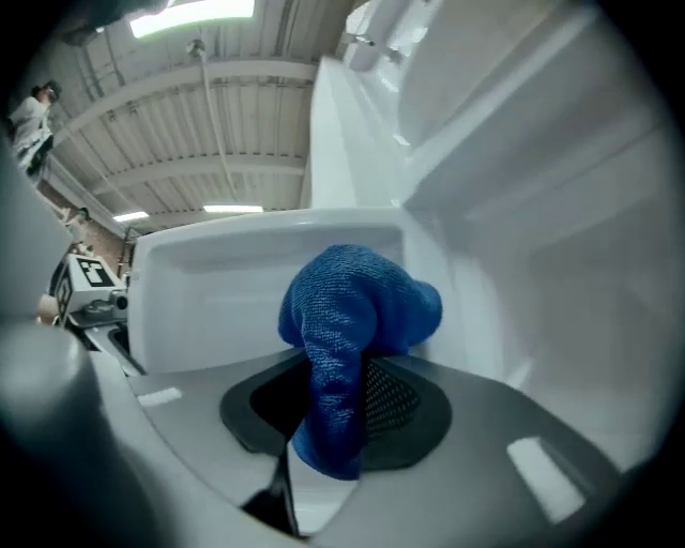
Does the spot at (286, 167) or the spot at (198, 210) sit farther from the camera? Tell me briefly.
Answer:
The spot at (198, 210) is the more distant one.
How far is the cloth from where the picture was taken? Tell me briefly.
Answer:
87 mm.
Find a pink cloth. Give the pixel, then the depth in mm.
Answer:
No pink cloth in view, so I can't say.
